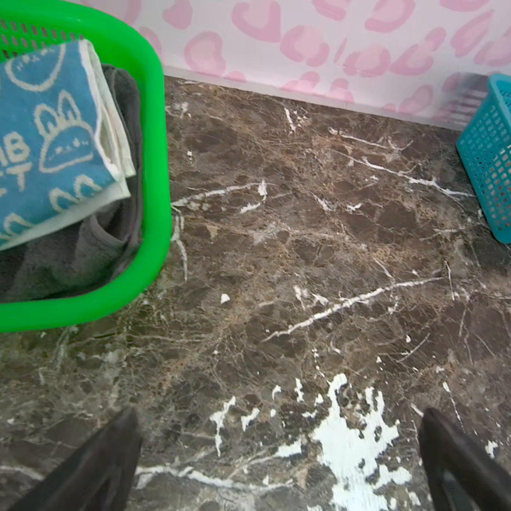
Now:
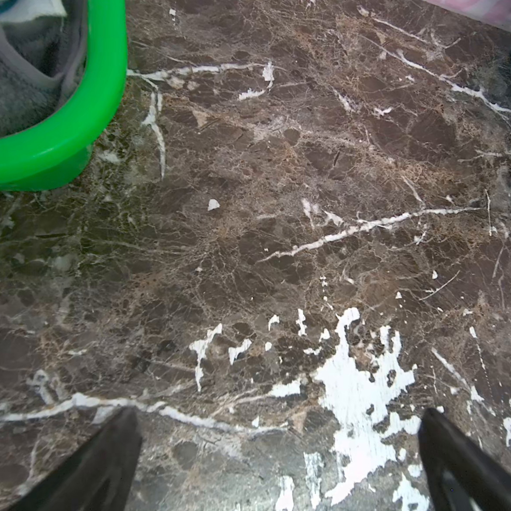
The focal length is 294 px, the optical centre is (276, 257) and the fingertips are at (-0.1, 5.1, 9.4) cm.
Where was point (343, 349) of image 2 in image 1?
[335, 410]
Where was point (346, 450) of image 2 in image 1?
[344, 502]
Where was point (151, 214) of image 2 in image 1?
[178, 311]
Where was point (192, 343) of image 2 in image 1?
[212, 415]
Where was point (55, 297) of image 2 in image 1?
[108, 385]
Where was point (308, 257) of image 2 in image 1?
[301, 334]
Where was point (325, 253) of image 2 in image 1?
[315, 329]
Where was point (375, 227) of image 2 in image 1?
[354, 303]
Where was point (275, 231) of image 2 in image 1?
[274, 315]
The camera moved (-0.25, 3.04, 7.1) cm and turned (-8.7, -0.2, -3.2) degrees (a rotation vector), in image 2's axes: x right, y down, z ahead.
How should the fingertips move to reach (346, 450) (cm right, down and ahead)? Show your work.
Match in image 1: (344, 502)
Lens distortion: small
Corrected for the turn = (344, 502) rotated by (8.7, 0.2, 3.2) degrees = (327, 437)
Shift in x = 327 - 346 = -19 px
Pixels from centre = 327 - 276 = 51 px
Depth = (focal length * move right - pixels from centre * move ahead) / shift = (294 * (-0.25) - 51 * 7.1) / (-19) = (-73.5 - 362.1) / (-19) = -435.6 / (-19) = 22.9 cm
Right of the camera ≈ 5.5 cm
Down from the camera ≈ 14.1 cm
Offset = (right, down, depth) - fingertips = (5.5, 14.1, 22.9) - (-0.1, 5.1, 9.4) = (5.6, 9.0, 13.5) cm
If I closed now, would that point be between the fingertips? no
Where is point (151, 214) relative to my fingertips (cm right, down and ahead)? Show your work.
Match in image 1: (178, 311)
Lens distortion: small, but non-square pixels can throw off triangulation
Depth ≈ 22.3 cm
Right of the camera ≈ -9.5 cm
Down from the camera ≈ -3.0 cm
Offset = (right, down, depth) - fingertips = (-9.5, -3.0, 22.3) - (-0.1, 5.1, 9.4) = (-9.4, -8.1, 12.9) cm
If I closed now, would that point be between the fingertips? no
